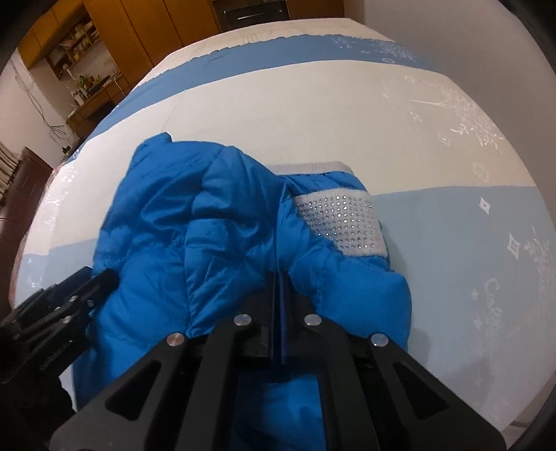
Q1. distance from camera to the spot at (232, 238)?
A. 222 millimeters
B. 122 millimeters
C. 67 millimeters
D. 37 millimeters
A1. B.

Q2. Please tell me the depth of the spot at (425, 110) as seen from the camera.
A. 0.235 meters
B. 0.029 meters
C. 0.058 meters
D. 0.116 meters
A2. A.

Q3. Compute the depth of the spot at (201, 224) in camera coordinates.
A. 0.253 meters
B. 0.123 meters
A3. B.

